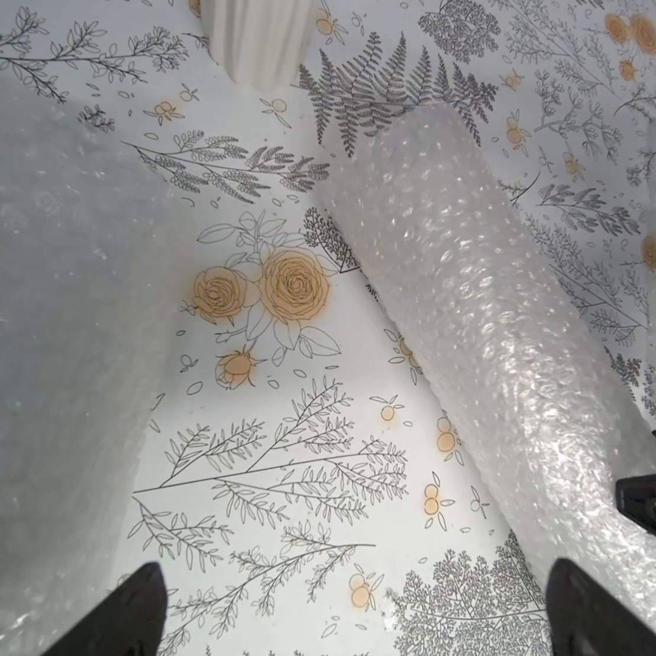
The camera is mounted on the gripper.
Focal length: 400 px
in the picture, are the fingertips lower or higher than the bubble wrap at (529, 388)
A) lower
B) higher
A
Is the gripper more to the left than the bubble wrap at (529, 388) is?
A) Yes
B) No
A
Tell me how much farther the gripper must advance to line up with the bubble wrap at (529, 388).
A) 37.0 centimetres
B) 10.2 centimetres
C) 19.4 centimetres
B
